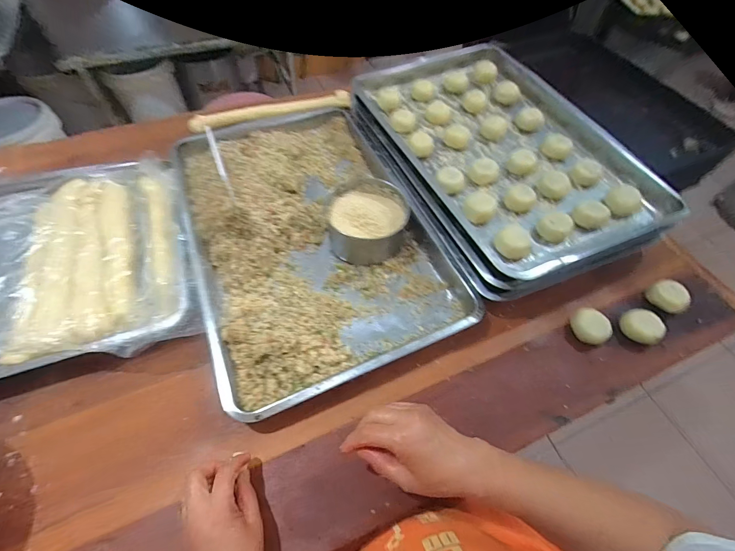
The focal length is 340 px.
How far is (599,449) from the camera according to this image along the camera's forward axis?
1.30 meters

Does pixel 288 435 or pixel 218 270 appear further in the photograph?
pixel 218 270

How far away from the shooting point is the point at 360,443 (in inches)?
13.43

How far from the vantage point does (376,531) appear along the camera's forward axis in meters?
0.41

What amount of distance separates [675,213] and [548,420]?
41.3cm

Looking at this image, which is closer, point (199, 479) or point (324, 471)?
point (199, 479)

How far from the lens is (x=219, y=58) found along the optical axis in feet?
5.40

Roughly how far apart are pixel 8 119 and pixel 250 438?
1.63 meters

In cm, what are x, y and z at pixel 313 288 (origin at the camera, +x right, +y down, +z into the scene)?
(-9.1, 2.3, 56.4)

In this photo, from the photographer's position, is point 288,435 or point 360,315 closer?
point 288,435

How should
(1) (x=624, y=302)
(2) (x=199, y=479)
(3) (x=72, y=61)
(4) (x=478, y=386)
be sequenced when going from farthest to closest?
(3) (x=72, y=61) → (1) (x=624, y=302) → (4) (x=478, y=386) → (2) (x=199, y=479)

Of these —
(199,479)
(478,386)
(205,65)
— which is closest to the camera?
(199,479)

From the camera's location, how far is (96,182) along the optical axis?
0.63m

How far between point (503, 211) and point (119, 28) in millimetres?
1595

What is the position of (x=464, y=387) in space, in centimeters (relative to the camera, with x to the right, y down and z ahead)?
(14.2, 16.4, 49.3)

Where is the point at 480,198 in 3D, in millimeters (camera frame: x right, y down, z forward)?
(201, -136, 598)

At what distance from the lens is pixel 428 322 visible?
21.03 inches

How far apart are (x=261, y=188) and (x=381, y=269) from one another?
26.5 cm

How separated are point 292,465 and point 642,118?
139.0cm

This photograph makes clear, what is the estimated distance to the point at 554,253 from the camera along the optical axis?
21.50 inches

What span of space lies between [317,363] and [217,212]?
32.0cm

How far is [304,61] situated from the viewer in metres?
2.08

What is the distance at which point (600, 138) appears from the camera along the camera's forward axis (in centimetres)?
64.2
